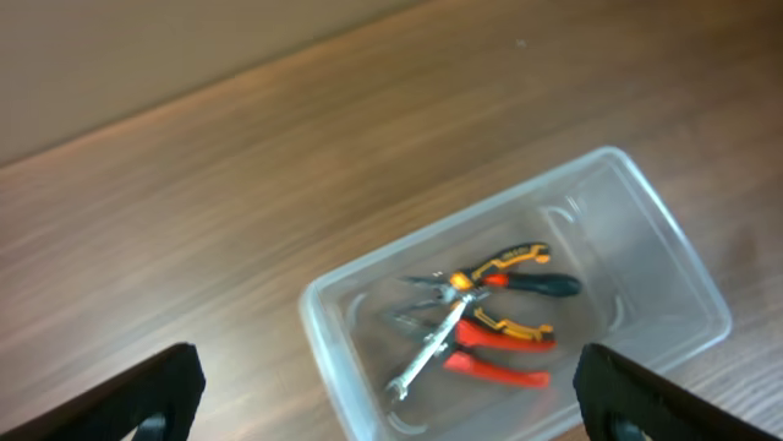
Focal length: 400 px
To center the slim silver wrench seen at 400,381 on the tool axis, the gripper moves 8 mm right and 243 mm down.
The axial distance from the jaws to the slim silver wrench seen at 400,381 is 213 mm.
